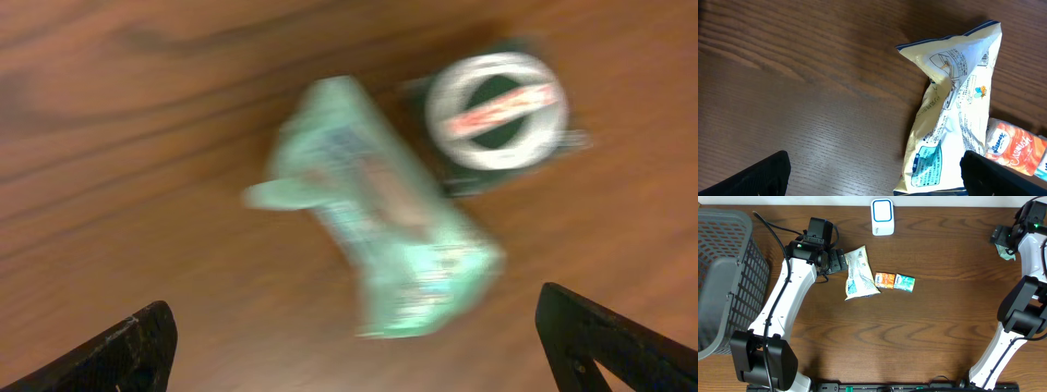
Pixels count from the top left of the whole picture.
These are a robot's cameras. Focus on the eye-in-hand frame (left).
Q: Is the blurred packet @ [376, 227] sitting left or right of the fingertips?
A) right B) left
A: A) right
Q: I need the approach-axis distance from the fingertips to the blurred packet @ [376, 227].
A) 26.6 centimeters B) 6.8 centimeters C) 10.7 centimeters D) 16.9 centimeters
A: B) 6.8 centimeters
